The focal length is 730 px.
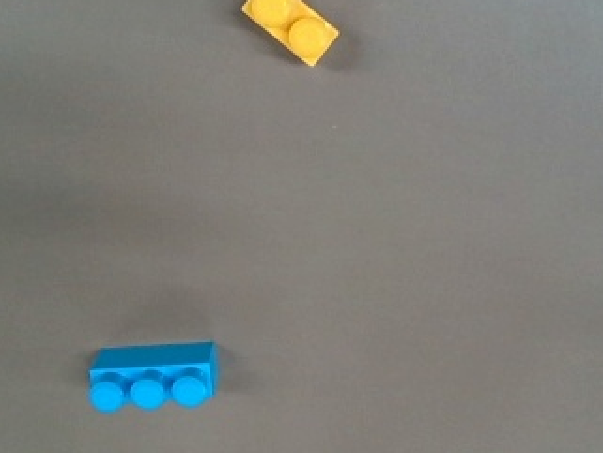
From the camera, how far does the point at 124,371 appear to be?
0.58 m

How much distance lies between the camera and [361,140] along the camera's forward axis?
1.846 ft

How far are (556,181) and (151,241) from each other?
0.33m

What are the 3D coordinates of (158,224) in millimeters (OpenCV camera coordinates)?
(-113, -2, 584)

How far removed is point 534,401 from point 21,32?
0.52m

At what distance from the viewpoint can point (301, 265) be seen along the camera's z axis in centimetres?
59.5

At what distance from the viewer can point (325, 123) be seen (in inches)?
21.98

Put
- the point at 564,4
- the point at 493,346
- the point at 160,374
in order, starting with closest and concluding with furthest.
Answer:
the point at 564,4 → the point at 160,374 → the point at 493,346

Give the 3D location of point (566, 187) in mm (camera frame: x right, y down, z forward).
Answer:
(213, -32, 575)

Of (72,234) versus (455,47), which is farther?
(72,234)

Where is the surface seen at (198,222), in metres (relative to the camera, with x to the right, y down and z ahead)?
(-0.081, -0.003, 0.583)

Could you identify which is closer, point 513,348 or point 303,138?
point 303,138

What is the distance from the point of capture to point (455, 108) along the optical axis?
555 millimetres

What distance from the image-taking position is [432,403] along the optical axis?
63.7 centimetres

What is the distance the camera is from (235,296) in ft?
1.98

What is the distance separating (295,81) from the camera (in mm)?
548

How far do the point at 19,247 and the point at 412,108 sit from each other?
32.9cm

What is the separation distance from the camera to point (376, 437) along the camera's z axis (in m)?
0.65

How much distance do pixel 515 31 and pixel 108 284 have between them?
37.7 centimetres

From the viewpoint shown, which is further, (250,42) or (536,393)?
(536,393)

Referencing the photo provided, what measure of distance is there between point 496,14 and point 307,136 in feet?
0.55

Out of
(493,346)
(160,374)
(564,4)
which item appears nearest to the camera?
(564,4)

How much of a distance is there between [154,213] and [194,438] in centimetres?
21.0
